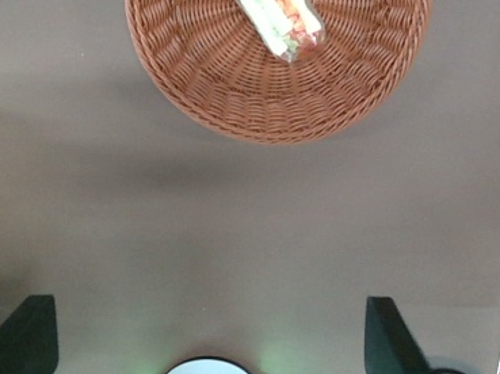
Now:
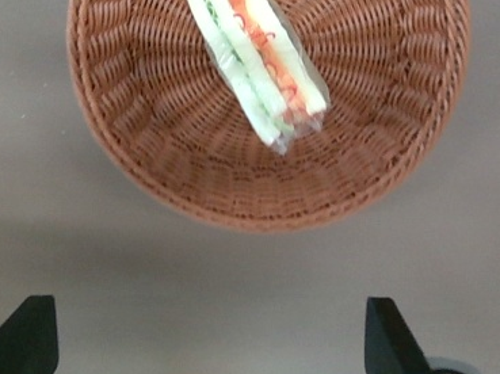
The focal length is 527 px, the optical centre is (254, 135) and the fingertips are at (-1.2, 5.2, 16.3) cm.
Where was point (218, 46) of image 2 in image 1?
out of view
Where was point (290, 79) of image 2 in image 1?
[295, 9]
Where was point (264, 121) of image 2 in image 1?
[276, 39]
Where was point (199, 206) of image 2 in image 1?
[223, 122]
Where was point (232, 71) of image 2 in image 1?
[251, 5]
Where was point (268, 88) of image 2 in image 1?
[279, 16]
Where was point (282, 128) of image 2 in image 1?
[289, 43]
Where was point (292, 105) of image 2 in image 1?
[296, 26]
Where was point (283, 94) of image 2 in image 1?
[289, 19]
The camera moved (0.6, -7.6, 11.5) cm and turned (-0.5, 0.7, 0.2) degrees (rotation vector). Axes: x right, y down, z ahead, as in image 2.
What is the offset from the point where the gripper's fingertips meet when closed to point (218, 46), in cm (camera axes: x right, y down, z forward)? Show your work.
In image 1: out of view, so can't triangulate
Depth ≈ 35.4 cm
Right of the camera = (x - centre x) * depth / focal length = (218 - 254) * 35.4 / 527 = -2.4 cm
Down from the camera = (y - centre y) * depth / focal length = (46 - 135) * 35.4 / 527 = -6.0 cm
From the fingertips = (right, down, depth) - fingertips = (-2.4, -6.0, 35.4) - (-1.2, 5.2, 16.3) = (-1.2, -11.2, 19.1) cm
If I closed now, would that point be between the fingertips? no
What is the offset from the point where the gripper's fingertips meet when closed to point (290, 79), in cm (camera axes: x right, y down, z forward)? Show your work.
In image 1: (295, 9)
Lens distortion: small
Corrected for the turn = (295, 9) rotated by (0.5, -0.7, -0.2) degrees = (288, 4)
Shift in y = 4 - 79 = -75 px
Pixels from centre = 4 - 135 = -131 px
Depth = (focal length * move down - pixels from centre * move ahead) / shift = (527 * (-7.6) - (-131) * 11.5) / (-75) = (-4005.2 - (-1506.5)) / (-75) = -2498.7 / (-75) = 33.3 cm
Right of the camera = (x - centre x) * depth / focal length = (290 - 254) * 33.3 / 527 = 2.3 cm
Down from the camera = (y - centre y) * depth / focal length = (79 - 135) * 33.3 / 527 = -3.5 cm
From the fingertips = (right, down, depth) - fingertips = (2.3, -3.5, 33.3) - (-1.2, 5.2, 16.3) = (3.5, -8.7, 17.0) cm
If I closed now, would that point be between the fingertips? no
